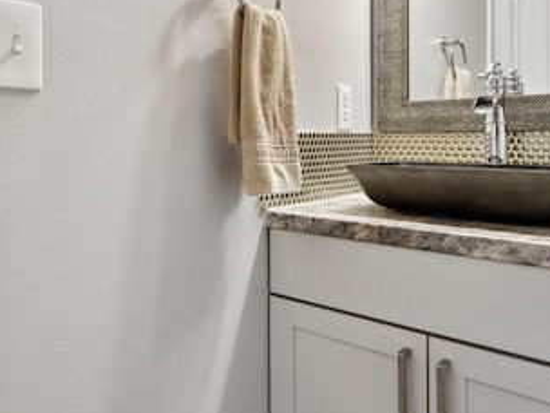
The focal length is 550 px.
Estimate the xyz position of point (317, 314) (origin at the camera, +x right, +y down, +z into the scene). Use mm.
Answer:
(77, 218, 1204)

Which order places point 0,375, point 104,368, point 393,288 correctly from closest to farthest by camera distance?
point 0,375
point 104,368
point 393,288

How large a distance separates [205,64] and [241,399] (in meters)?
0.71

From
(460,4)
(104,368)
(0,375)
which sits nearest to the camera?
(0,375)

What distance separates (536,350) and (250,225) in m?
0.54

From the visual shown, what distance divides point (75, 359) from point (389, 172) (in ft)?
2.40

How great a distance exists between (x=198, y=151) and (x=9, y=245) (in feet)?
1.40

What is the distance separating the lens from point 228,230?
1.15 meters

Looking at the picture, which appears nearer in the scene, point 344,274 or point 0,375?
point 0,375

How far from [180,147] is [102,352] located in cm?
39

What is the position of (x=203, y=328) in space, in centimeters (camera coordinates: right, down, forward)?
(-15, 24, 110)

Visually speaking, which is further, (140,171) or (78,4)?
(140,171)

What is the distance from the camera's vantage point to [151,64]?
926 mm

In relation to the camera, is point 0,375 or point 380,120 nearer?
point 0,375

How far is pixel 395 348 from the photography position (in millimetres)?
1107

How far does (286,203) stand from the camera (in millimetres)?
1316

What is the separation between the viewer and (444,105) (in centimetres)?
163

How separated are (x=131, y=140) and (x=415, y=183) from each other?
23.5 inches

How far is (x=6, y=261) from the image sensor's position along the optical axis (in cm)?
73

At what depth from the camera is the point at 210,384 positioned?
1.13 meters

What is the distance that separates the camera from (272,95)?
1101mm

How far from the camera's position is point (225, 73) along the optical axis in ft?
3.61

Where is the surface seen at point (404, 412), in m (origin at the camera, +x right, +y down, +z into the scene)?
(0.22, 0.36, 1.10)
